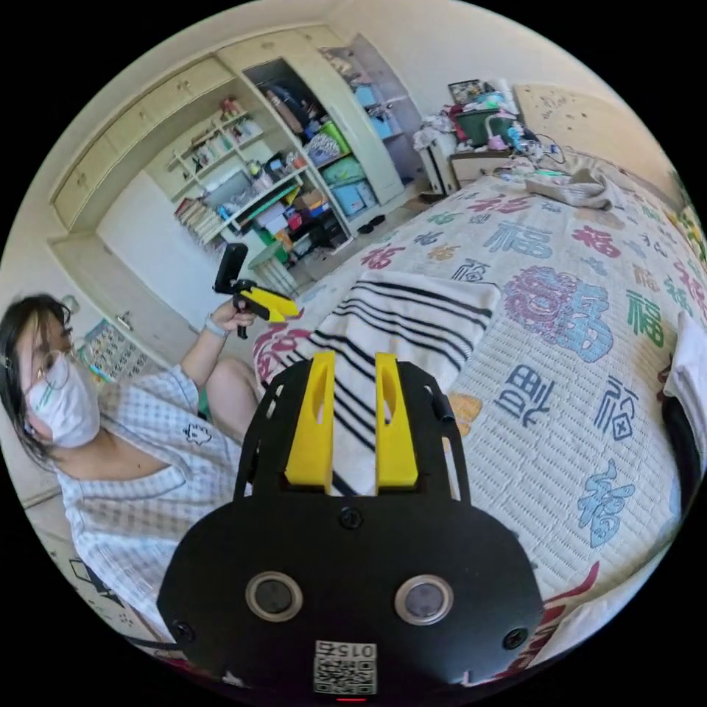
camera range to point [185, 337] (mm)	1855
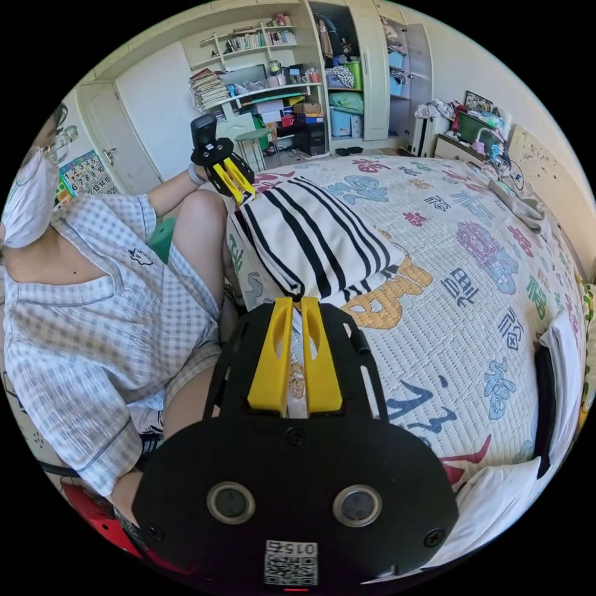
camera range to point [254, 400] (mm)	60
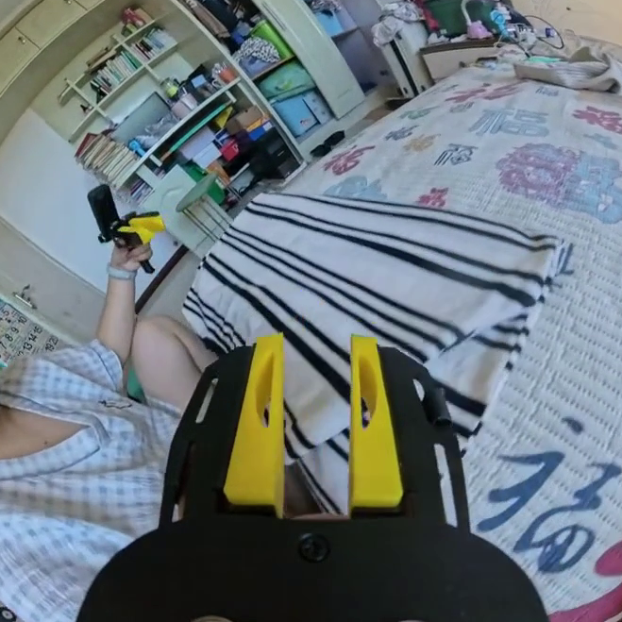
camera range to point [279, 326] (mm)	298
